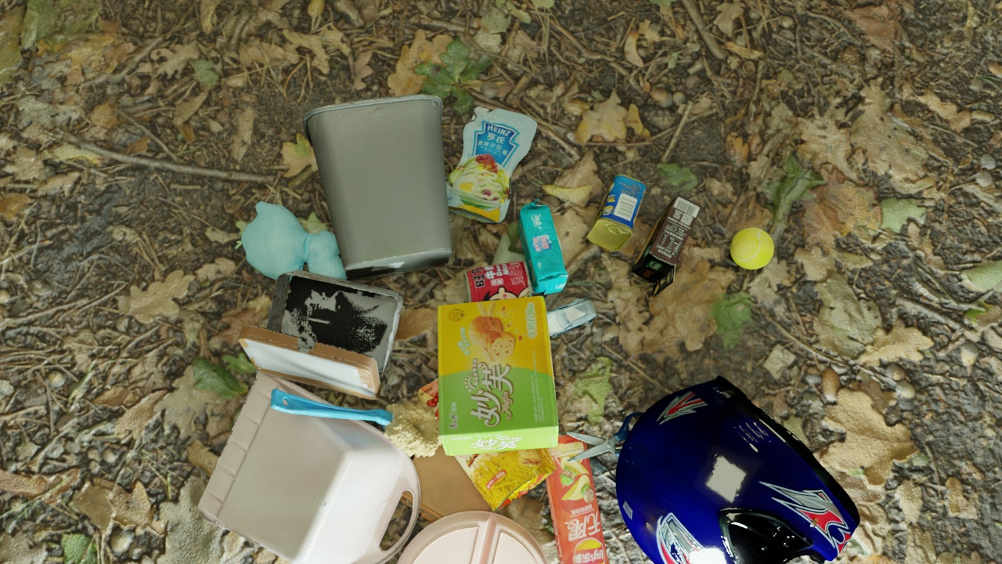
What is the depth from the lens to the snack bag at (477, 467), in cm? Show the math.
Opposite edges: (415, 465), (557, 465)
Physical size parallel to the image plane ≈ 20.2 cm
Size in pixels = 557 − 415 = 142 px
Focal length ≈ 720 px
Distance from the camera = focal length × physical size ÷ size in pixels = 720 × 20.2 ÷ 142 = 102.4 cm
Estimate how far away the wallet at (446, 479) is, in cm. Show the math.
Opposite edges: (440, 446), (453, 513)
Physical size parallel to the image plane ≈ 9.8 cm
Size in pixels = √((453 − 440)² + (513 − 446)²) = 68 px
Distance from the camera = focal length × physical size ÷ size in pixels = 720 × 9.8 ÷ 68 = 103.8 cm
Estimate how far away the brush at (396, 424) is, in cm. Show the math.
Opposite edges: (270, 407), (437, 408)
Physical size parallel to the image plane ≈ 22.0 cm
Size in pixels = √((437 − 270)² + (408 − 407)²) = 167 px
Distance from the camera = focal length × physical size ÷ size in pixels = 720 × 22.0 ÷ 167 = 94.9 cm
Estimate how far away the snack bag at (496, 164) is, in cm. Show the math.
Opposite edges: (507, 110), (468, 217)
Physical size parallel to the image plane ≈ 18.0 cm
Size in pixels = √((507 − 468)² + (217 − 110)²) = 114 px
Distance from the camera = focal length × physical size ÷ size in pixels = 720 × 18.0 ÷ 114 = 113.7 cm
